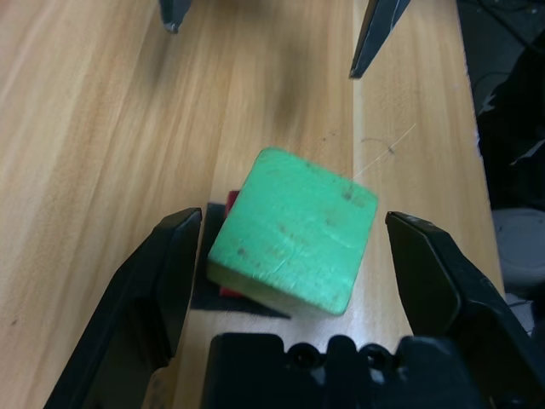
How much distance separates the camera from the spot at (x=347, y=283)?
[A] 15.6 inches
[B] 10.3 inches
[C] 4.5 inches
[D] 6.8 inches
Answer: [C]
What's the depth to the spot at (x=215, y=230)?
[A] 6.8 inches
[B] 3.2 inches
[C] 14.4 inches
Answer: [A]
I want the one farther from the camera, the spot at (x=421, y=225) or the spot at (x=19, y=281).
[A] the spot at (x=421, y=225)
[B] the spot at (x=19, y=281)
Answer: [B]
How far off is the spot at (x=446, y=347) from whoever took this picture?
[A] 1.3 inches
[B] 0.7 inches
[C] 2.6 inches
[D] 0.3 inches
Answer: [C]
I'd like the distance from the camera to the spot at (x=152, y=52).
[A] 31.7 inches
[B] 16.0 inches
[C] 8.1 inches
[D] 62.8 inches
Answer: [C]
